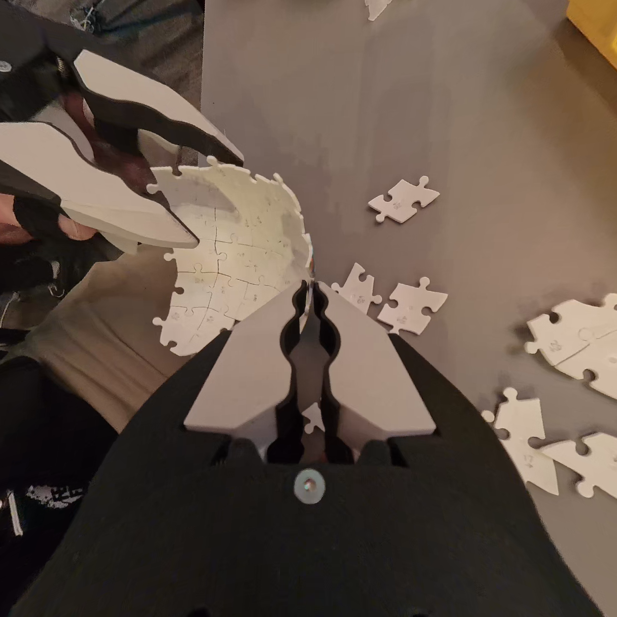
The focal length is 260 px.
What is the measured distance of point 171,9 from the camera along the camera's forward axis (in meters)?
1.74

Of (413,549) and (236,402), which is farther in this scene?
(236,402)

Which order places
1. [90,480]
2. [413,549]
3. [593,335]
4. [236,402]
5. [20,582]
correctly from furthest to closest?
[90,480] > [20,582] > [593,335] > [236,402] > [413,549]

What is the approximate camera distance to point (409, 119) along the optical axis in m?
0.18

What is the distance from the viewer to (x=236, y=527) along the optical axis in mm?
44

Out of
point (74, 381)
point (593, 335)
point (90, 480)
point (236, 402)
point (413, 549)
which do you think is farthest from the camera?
point (74, 381)

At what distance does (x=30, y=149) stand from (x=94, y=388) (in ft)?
0.74

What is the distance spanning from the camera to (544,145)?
0.15 meters

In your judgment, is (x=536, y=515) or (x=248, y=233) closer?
(x=536, y=515)

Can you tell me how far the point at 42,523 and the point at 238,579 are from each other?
0.753ft

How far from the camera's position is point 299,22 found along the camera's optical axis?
0.852ft

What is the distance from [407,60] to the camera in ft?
0.63

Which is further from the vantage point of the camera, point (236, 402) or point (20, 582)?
point (20, 582)

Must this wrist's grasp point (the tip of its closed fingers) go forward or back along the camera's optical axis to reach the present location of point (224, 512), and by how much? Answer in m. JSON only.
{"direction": "back", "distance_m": 0.107}

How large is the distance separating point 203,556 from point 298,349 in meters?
0.14

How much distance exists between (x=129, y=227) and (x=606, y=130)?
25.1 centimetres

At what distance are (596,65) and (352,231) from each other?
6.23 inches

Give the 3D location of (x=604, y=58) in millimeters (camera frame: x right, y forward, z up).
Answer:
(164, 143, 138)

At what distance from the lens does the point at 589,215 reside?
133mm

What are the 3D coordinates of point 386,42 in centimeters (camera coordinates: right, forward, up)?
(6.1, 20.2, 20.8)

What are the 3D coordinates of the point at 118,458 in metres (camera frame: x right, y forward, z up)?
(-0.042, 0.057, -0.033)

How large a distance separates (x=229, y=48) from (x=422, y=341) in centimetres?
37.8

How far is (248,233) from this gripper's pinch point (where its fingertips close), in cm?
6.0

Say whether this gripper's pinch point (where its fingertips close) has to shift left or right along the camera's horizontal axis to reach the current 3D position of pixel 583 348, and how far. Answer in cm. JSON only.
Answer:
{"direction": "right", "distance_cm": 12.8}

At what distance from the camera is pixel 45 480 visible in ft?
0.61

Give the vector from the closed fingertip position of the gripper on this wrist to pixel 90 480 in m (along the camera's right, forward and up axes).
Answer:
(-0.174, 0.053, -0.152)

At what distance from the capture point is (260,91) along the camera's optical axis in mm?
261
